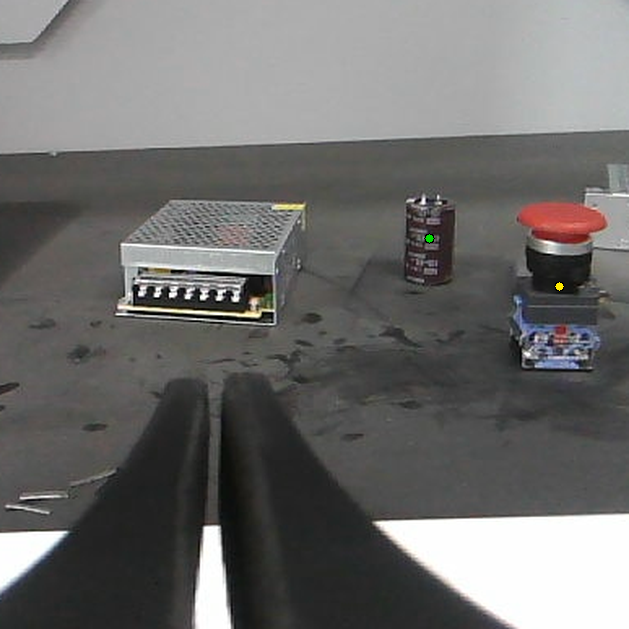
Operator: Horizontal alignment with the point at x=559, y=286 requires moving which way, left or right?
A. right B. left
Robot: A
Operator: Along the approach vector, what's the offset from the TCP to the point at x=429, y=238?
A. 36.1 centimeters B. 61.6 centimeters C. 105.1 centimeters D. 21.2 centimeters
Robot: A
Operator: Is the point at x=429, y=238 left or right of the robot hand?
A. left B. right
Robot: B
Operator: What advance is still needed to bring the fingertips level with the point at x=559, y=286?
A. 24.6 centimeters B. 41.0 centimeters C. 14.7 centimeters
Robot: A
